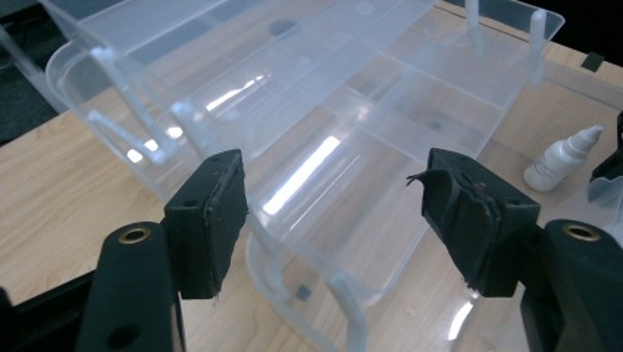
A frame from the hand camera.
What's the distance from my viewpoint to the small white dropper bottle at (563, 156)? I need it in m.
0.297 metres.
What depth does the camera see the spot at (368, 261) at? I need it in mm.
291 millimetres.
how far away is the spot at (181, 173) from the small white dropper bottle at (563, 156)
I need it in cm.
37.7 centimetres.
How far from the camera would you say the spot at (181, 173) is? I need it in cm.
33.8 centimetres.
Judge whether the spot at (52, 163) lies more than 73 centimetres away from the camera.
No.
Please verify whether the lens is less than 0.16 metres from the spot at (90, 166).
No.
